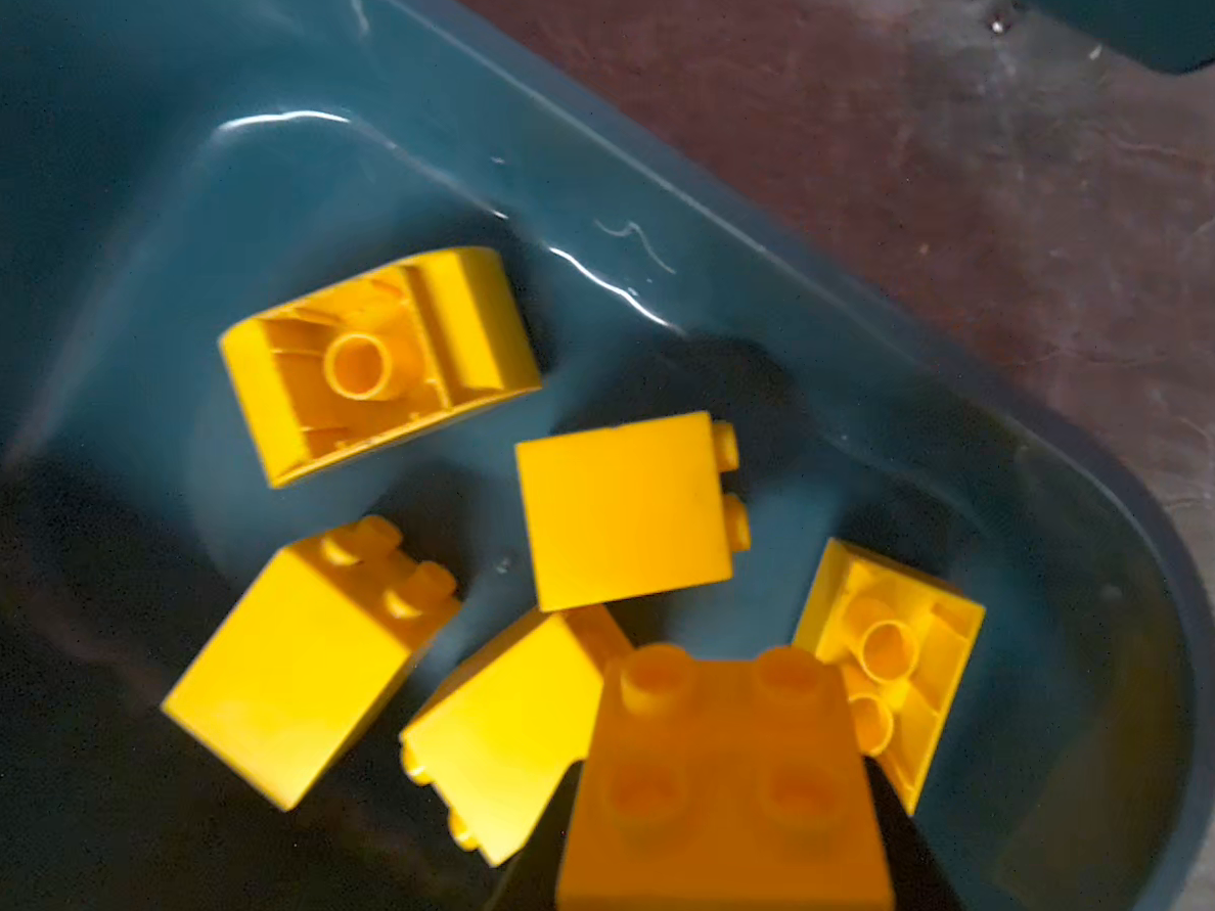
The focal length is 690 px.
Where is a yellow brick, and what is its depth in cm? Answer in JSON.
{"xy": [723, 890], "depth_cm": 6.5}
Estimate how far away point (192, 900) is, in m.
0.133
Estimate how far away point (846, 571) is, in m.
0.151
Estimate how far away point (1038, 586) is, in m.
0.147
